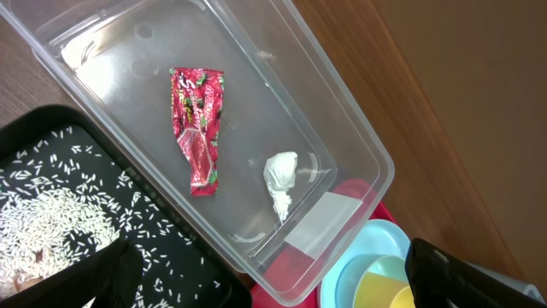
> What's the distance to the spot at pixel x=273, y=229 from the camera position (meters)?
The z-distance from the camera to the spot at pixel x=273, y=229 is 0.345 meters.
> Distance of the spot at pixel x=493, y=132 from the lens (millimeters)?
The spot at pixel x=493, y=132 sits 573 millimeters from the camera.
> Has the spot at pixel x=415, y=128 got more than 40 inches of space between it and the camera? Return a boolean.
False
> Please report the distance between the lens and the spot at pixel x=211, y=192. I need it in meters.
Relative to the camera, the spot at pixel x=211, y=192 sits at a depth of 0.296 meters.
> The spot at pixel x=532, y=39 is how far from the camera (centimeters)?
The spot at pixel x=532, y=39 appears at a camera distance of 65.9 centimeters.
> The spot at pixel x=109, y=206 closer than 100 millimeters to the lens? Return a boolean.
False
